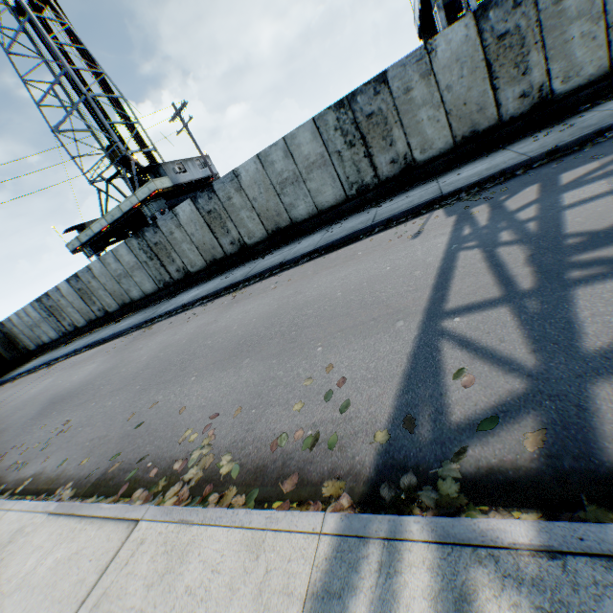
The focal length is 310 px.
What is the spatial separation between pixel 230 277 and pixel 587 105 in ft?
39.3

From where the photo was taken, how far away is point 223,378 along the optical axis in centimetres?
493

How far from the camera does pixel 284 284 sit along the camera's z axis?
8.09 m

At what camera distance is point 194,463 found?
11.2 feet

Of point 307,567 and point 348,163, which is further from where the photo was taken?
point 348,163

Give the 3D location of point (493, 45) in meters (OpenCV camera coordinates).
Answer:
(4.98, -6.95, 8.16)

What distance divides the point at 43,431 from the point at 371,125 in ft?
40.2

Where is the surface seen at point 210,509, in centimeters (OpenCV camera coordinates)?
(-78, 163, 247)

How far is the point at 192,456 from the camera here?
3.54m

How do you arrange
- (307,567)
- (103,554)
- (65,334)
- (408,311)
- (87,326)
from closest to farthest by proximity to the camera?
(307,567), (103,554), (408,311), (87,326), (65,334)

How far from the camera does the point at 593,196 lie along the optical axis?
14.1 ft

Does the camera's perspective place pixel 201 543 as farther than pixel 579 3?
No

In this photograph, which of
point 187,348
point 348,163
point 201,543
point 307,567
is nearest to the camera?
point 307,567

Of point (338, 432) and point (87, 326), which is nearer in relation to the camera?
point (338, 432)

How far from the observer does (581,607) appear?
1178 millimetres

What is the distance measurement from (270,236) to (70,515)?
10.9m

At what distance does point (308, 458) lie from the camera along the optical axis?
106 inches

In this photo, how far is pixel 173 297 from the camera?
49.1 feet

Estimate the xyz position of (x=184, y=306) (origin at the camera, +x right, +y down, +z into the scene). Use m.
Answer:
(-4.83, -0.02, 12.12)

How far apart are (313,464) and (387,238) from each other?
231 inches

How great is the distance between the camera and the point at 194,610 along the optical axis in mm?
1851

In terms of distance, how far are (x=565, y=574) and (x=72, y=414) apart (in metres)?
8.96

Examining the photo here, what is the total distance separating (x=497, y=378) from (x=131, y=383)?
287 inches
